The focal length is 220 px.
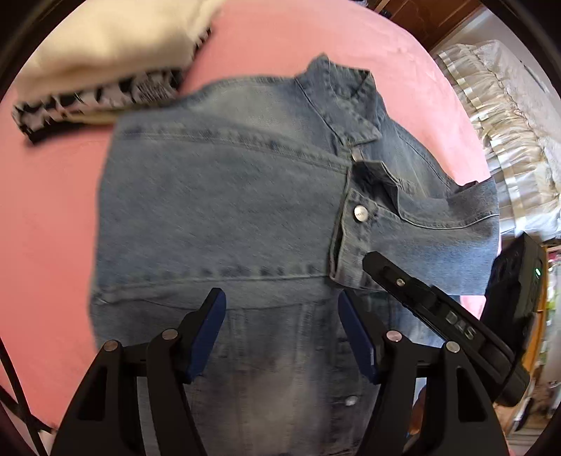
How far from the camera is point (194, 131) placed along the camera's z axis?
0.203 m

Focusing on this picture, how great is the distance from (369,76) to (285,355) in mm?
425

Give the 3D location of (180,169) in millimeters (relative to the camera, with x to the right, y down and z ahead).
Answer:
(-101, -70, 197)

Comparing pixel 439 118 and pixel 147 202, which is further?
pixel 439 118

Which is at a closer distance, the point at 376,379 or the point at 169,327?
the point at 376,379

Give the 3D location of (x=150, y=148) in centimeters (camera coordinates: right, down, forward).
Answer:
(-14.2, -9.7, 19.2)

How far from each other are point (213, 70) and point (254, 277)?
298 mm

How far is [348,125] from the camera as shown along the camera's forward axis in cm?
26.3

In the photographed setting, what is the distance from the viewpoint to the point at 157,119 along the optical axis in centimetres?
18.5

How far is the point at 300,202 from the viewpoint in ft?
0.746

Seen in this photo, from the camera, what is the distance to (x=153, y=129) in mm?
190

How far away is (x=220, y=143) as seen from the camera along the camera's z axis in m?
0.213

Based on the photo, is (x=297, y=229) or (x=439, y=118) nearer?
(x=297, y=229)

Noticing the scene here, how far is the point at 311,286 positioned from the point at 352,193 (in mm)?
119

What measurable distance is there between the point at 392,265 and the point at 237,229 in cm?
14.3

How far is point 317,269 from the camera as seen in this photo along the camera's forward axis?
221 millimetres

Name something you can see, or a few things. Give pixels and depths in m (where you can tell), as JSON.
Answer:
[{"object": "denim jacket", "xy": [224, 210], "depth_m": 0.204}, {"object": "pink bed", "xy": [53, 210]}]

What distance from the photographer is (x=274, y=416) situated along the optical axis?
18.0 cm
